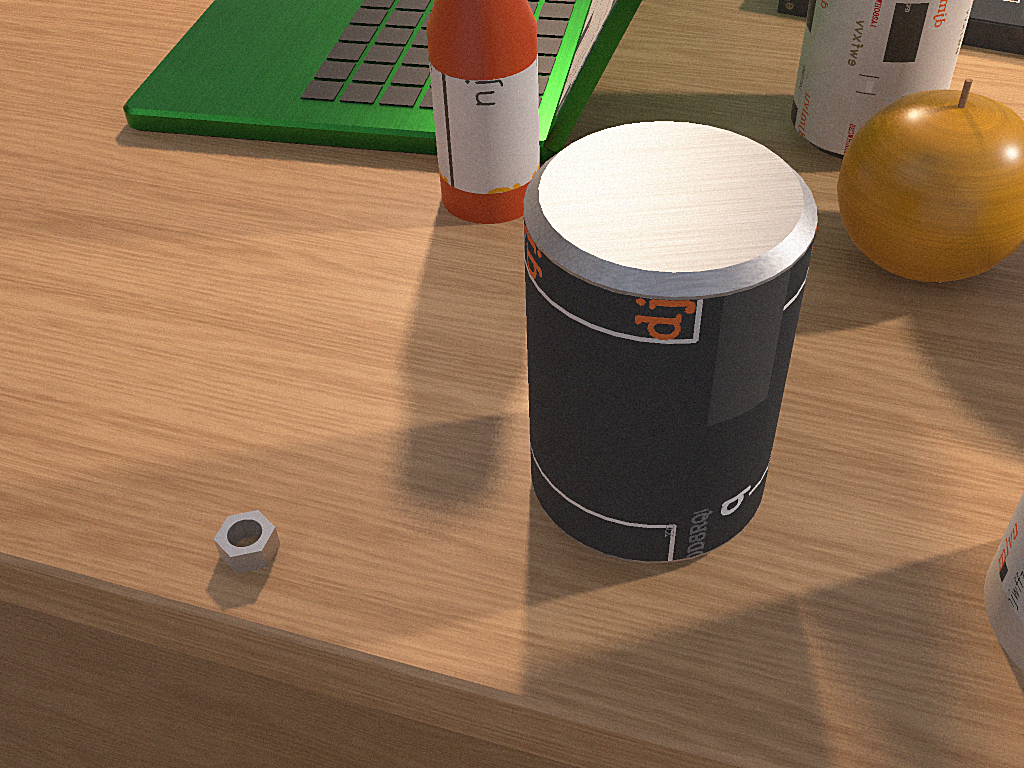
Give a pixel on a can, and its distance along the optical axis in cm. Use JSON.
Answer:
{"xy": [660, 333], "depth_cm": 25.9}

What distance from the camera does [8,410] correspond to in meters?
0.38

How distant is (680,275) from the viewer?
251 mm

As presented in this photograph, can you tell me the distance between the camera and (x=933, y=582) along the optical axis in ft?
1.04

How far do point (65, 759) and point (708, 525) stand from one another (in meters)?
0.90

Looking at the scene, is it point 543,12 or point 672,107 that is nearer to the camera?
point 672,107

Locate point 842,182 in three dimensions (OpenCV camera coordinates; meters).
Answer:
(0.122, -0.075, 0.403)

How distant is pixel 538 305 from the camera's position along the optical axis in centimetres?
28.0

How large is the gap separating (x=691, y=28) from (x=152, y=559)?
0.39 m

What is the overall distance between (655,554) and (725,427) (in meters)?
0.05

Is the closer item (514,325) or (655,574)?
(655,574)

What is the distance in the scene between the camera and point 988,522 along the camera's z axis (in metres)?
0.33

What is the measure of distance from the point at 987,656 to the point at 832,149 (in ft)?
0.81

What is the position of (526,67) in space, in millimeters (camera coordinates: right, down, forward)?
(5, -120, 412)

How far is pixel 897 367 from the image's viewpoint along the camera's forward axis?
0.38 metres

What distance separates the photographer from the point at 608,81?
1.749ft

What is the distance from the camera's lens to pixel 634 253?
10.08 inches
